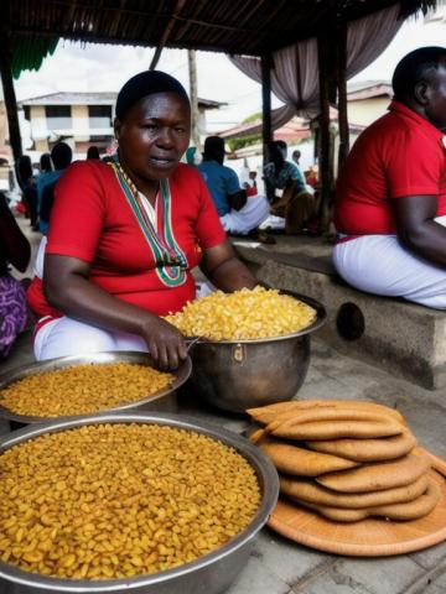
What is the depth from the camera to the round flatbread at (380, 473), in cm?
162.4
